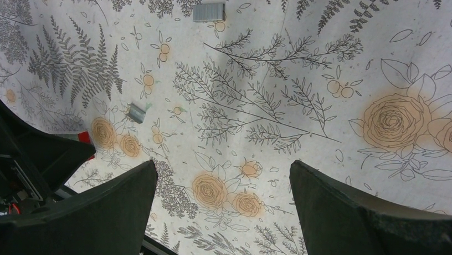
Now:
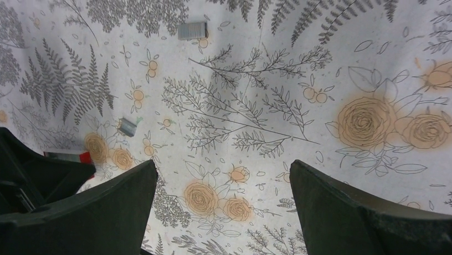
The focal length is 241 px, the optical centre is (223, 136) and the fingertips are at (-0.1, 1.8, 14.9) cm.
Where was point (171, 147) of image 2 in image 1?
[181, 136]
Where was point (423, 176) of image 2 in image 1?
out of view
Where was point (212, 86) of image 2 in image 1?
[228, 74]
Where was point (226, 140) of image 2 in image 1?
[239, 133]
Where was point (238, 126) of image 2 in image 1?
[253, 118]
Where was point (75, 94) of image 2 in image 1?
[83, 76]
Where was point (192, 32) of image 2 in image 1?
[209, 14]
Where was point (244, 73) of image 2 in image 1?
[263, 61]
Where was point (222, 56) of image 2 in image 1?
[240, 41]
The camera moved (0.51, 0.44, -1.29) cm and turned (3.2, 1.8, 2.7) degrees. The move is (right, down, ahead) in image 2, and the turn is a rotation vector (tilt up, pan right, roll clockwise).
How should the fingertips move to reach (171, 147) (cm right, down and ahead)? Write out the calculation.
Same point in image 1: (181, 136)
Lens distortion: small
Corrected for the turn = (181, 136) rotated by (-3.2, -1.8, -2.7) degrees = (173, 152)
Parallax in y = 152 - 147 = 5 px, too small to triangulate
Estimated depth ≈ 25.5 cm
Right of the camera = (x - centre x) * depth / focal length = (171 - 223) * 25.5 / 241 = -5.5 cm
Down from the camera = (y - centre y) * depth / focal length = (147 - 136) * 25.5 / 241 = 1.2 cm
From the fingertips = (right, down, depth) - fingertips = (-5.5, 1.2, 25.5) - (-0.1, 1.8, 14.9) = (-5.4, -0.6, 10.6) cm
Would closing now pinch that exact spot? no
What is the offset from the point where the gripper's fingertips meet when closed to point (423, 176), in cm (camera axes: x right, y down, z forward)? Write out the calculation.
Same point in image 1: out of view, so can't triangulate
Estimated depth ≈ 18.2 cm
Right of the camera ≈ 15.3 cm
Down from the camera ≈ 3.1 cm
From the fingertips = (right, down, depth) - fingertips = (15.3, 3.1, 18.2) - (-0.1, 1.8, 14.9) = (15.4, 1.3, 3.3) cm
Would closing now pinch that exact spot? no
